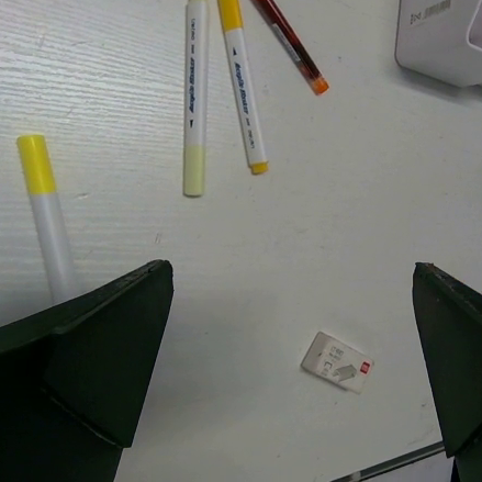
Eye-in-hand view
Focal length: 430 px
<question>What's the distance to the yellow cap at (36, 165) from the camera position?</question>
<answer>222 millimeters</answer>
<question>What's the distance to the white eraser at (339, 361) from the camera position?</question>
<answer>331 millimeters</answer>
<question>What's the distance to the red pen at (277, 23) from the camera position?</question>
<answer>290 millimeters</answer>
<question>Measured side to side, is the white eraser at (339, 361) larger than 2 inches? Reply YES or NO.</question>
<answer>NO</answer>
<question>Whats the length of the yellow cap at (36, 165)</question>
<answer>30 millimeters</answer>
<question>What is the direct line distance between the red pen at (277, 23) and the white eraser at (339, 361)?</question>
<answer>249 millimeters</answer>
